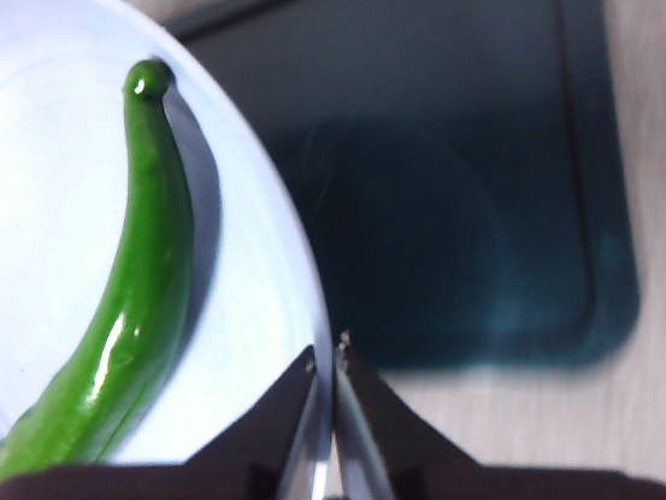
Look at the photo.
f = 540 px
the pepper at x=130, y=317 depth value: 144 mm
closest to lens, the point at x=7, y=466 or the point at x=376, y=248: the point at x=7, y=466
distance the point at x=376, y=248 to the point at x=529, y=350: 65 mm
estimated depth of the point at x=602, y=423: 177 mm
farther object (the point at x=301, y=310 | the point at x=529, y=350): the point at x=529, y=350
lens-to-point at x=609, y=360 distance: 176 mm
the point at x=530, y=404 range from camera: 187 mm
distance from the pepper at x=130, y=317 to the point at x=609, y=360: 147 mm
